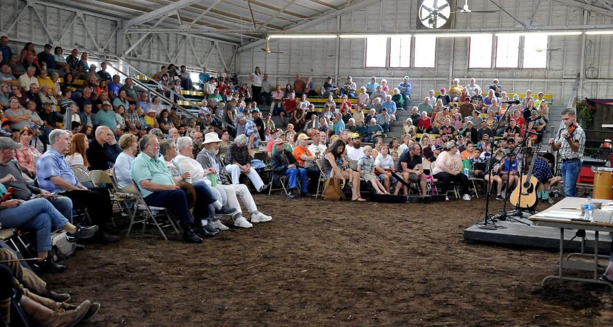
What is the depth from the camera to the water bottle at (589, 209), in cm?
461.7
